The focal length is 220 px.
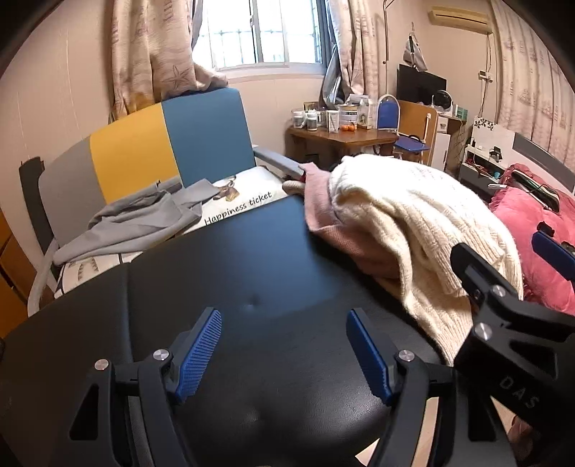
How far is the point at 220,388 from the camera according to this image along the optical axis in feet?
0.85

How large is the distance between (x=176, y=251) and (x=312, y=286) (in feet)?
1.08

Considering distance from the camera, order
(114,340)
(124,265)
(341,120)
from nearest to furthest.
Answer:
(114,340), (124,265), (341,120)

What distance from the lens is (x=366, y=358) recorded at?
0.08 meters

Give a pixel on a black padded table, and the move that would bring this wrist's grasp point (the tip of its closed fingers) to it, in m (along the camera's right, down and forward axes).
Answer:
[252, 269], offset (-0.059, 0.003, 0.297)

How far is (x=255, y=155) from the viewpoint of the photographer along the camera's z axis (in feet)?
3.47

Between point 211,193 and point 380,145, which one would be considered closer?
point 211,193

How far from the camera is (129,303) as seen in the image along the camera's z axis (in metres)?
0.38

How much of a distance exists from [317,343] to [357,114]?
1.45 metres

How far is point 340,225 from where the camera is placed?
1.366ft

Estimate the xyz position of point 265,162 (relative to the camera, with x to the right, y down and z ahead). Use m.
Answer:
(-0.090, -0.452, 1.080)

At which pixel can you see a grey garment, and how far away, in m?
(137, 223), 0.716 m

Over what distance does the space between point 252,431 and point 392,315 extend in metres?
0.28

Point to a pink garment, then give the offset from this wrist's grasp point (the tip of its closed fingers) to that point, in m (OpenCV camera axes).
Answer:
(320, 201), offset (0.088, -0.148, 0.370)

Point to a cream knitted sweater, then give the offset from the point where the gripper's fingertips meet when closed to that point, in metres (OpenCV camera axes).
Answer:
(406,223), offset (0.193, -0.077, 0.174)

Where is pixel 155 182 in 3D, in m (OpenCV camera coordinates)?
(-0.523, -0.281, 0.777)

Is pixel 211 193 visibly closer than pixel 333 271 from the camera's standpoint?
No

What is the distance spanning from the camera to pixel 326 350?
11.56 inches

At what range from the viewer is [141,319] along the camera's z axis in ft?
1.14

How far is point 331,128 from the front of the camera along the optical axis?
3.871 ft

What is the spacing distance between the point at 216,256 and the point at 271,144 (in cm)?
116.2
